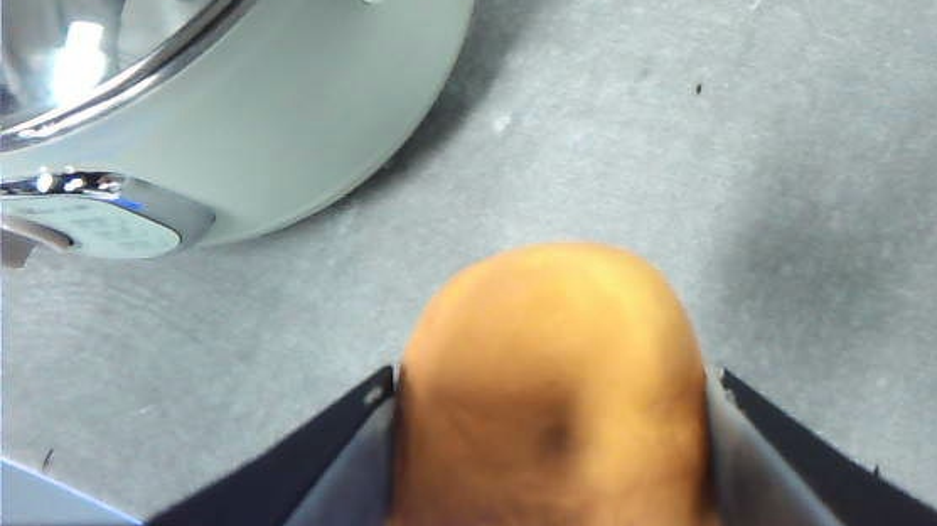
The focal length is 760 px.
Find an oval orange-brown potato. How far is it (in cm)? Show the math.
Pixel: (551, 432)
Edge pixels: (395, 445), (708, 445)
Apparent span = 708 - 395 = 313 px
Physical span ≈ 4.9 cm
Depth = focal length × physical span / apparent span = 760 × 4.9 / 313 = 11.9 cm
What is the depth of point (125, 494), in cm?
33.2
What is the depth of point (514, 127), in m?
0.34
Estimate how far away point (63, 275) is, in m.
0.36
